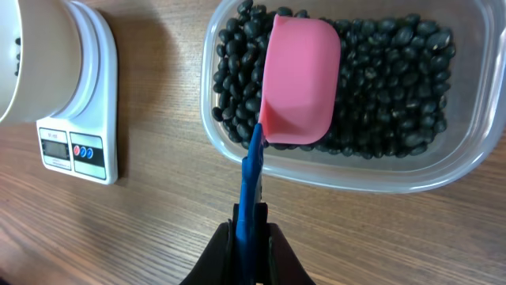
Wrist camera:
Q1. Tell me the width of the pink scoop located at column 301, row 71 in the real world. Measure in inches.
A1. 1.6

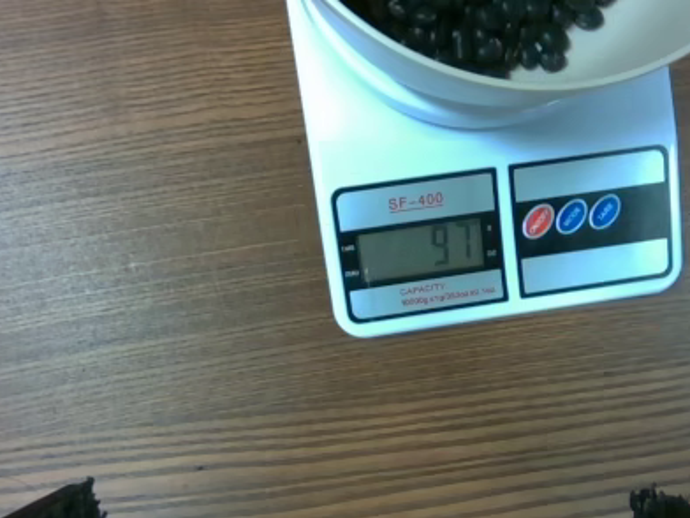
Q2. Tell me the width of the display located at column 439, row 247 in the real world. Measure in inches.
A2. 0.8

